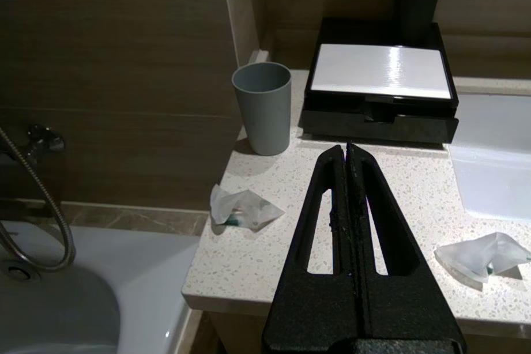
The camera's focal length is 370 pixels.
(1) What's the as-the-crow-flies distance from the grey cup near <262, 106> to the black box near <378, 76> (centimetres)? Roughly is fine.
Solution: 19
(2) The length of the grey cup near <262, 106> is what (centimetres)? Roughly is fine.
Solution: 13
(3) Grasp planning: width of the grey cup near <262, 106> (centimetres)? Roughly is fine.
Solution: 7
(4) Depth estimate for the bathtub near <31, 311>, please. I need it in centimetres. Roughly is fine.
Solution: 87
